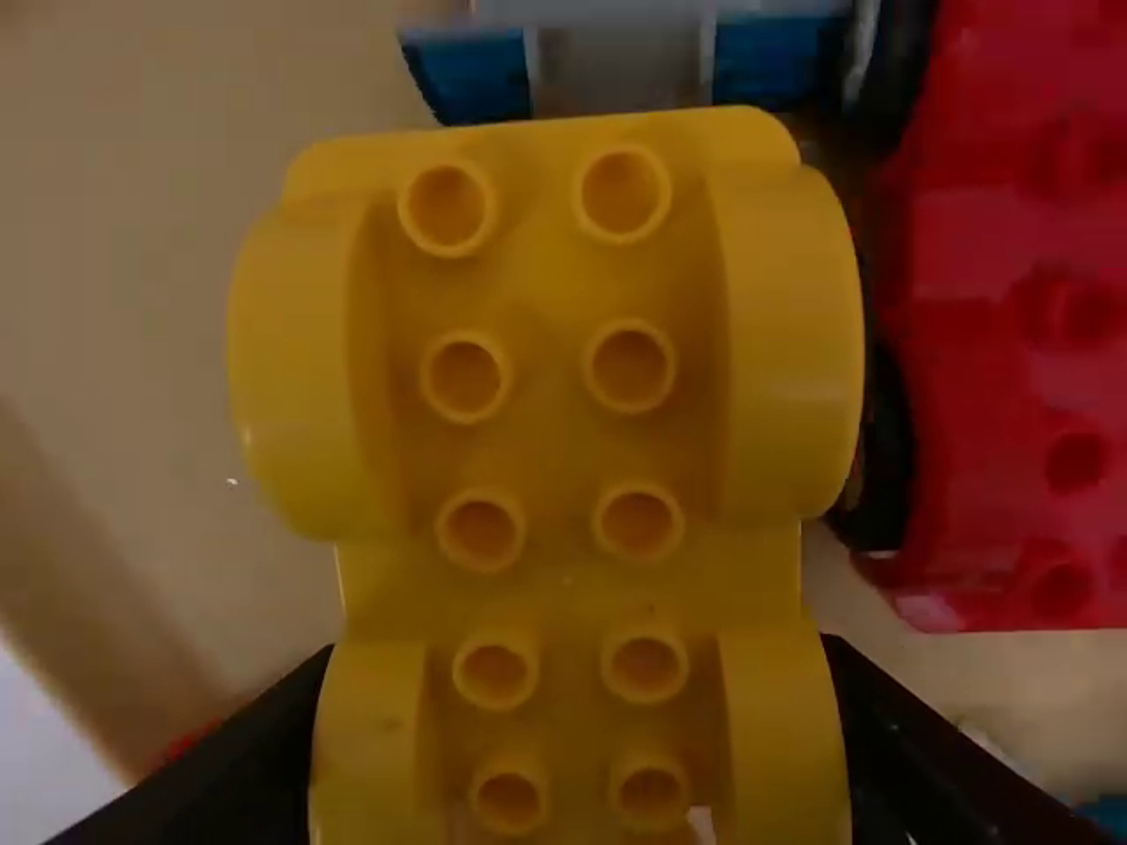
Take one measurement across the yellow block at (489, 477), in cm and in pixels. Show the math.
True size: about 5.4 cm
Edge pixels: (256, 477), (844, 477)
Size in pixels = 844 - 256 = 588 px
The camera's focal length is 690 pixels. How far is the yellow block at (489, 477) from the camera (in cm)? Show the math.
Depth = focal length * true size / size in pixels = 690 * 5.4 / 588 = 6.3 cm
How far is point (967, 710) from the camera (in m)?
0.116
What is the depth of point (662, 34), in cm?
7.6
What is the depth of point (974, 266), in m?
0.069
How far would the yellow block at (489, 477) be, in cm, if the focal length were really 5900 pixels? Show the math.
Depth = focal length * true size / size in pixels = 5900 * 5.4 / 588 = 54.2 cm
